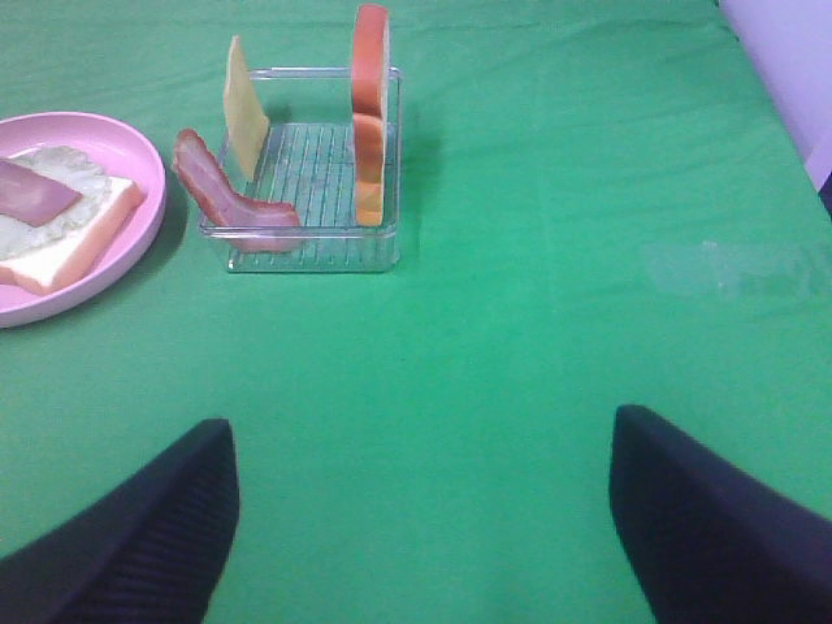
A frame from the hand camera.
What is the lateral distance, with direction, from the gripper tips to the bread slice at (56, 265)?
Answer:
left 23.4 cm
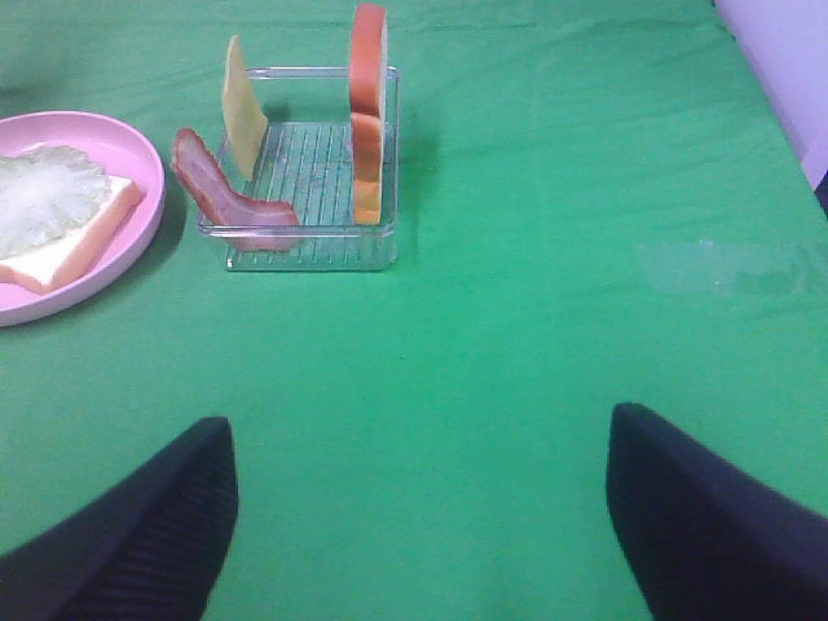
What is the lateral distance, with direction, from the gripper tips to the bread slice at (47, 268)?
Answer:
left 23.8 cm
